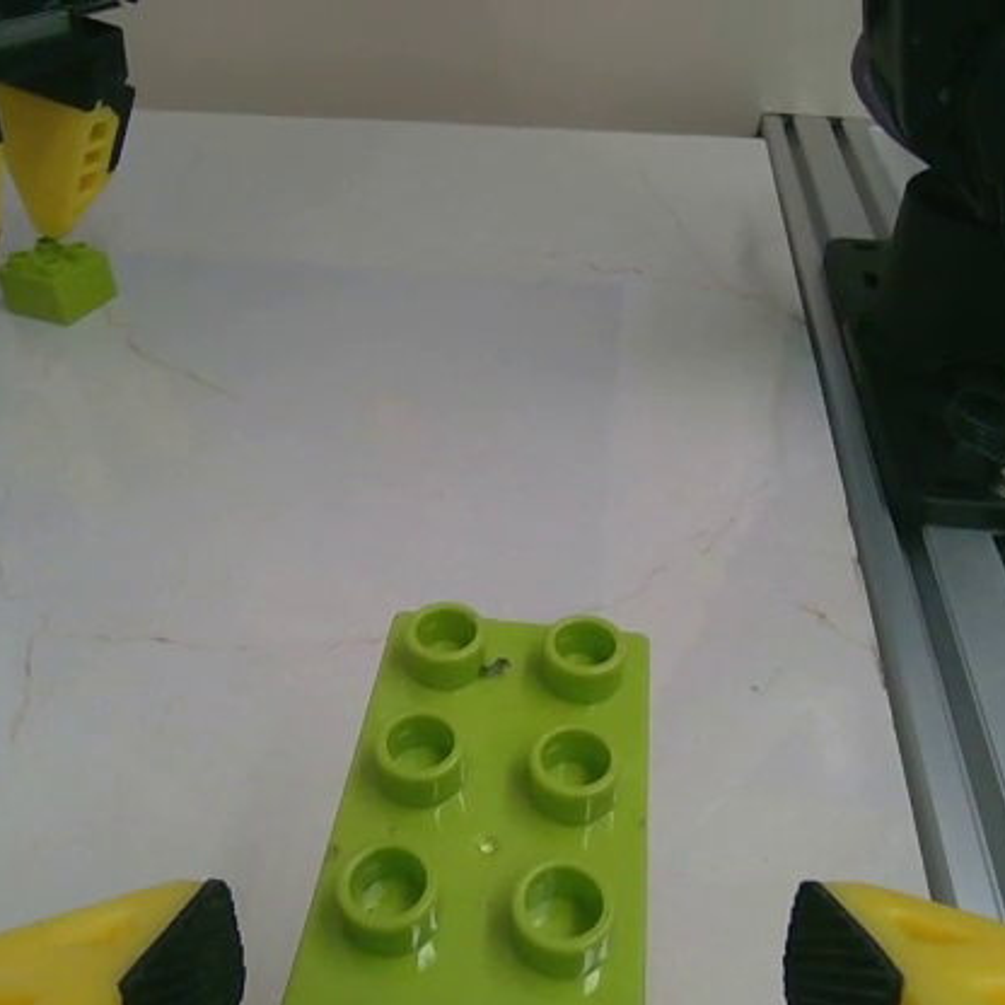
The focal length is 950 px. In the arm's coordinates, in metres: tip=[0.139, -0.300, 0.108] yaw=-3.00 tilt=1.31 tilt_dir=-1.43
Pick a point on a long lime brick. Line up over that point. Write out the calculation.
Long lime brick: pixel (481, 931)
Going straight down, the gripper lands at: (515, 932)
Offset right in the picture ≈ -0.002 m
Offset up in the picture ≈ -0.003 m
Picture right, in the arm's axes = (cos(yaw), sin(yaw)) = (cos(-3.00), sin(-3.00)) = (-0.990, -0.141)
Picture up, in the arm's axes = (-sin(yaw), cos(yaw)) = (0.141, -0.990)
Move = offset right * picture right + offset up * picture up = -0.002 * (-0.990, -0.141) + (-0.003) * (0.141, -0.990) = (0.002, 0.003) m
Target = tip + move = (0.139, -0.300) + (0.002, 0.003) = (0.141, -0.297) m
Distance to move = sqrt(0.002^2 + 0.003^2) = 0.004 m
Already lined up (within 0.02 m)? 0.004 < 0.02, so yes
